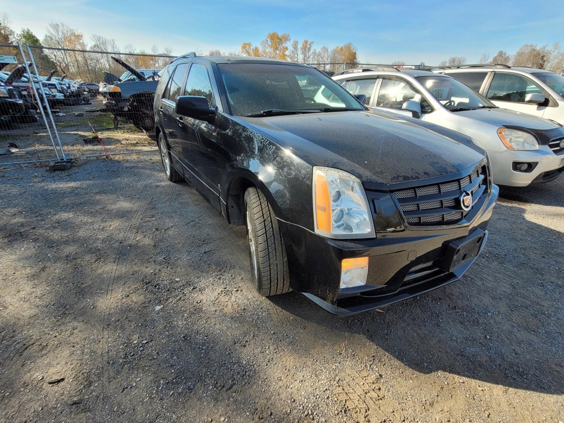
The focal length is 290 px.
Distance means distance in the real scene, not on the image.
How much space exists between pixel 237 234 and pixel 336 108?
1.71 meters

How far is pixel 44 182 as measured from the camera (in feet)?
16.0

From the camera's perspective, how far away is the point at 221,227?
335cm

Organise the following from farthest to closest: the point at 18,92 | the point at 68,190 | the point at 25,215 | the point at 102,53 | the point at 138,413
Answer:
the point at 18,92 → the point at 102,53 → the point at 68,190 → the point at 25,215 → the point at 138,413

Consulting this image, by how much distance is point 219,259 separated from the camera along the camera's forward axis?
109 inches

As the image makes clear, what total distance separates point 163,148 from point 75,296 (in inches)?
120

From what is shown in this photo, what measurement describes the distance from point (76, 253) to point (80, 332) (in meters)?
1.20

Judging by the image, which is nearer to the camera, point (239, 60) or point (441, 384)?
point (441, 384)

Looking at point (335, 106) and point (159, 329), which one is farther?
point (335, 106)

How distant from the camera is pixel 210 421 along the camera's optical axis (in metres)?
1.43

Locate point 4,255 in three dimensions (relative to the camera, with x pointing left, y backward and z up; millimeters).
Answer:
(2700, -2777, -430)

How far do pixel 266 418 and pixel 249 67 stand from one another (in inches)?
116

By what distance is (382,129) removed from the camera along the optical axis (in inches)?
89.0

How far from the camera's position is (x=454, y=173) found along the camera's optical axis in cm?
173

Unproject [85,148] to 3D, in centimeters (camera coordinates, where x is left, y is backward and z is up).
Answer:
(499, -727, 161)

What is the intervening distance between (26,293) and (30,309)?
0.81 feet

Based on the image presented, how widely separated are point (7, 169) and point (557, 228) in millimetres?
8966

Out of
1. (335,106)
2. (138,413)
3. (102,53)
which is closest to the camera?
(138,413)

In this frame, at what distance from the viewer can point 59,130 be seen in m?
9.55

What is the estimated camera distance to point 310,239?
161 cm

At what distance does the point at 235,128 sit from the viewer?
88.3 inches

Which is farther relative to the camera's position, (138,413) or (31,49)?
(31,49)

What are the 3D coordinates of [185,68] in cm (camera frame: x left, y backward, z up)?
(121, -361, 180)
